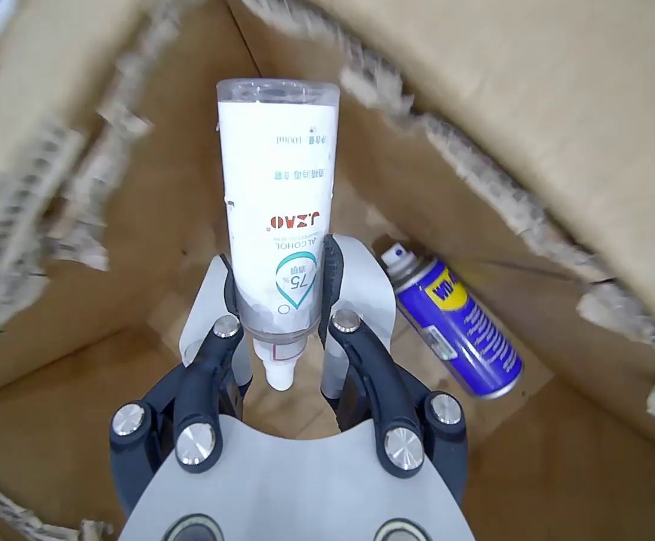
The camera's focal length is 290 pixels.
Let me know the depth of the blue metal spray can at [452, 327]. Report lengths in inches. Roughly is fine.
7 inches.
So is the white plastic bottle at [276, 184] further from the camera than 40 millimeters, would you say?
Yes.
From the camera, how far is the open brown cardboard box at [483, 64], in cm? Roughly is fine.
6 centimeters.
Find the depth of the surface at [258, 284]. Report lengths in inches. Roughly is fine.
4 inches.
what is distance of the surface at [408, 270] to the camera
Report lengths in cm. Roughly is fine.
19 centimeters.
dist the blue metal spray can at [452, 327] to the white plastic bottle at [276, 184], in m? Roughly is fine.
0.15 meters.
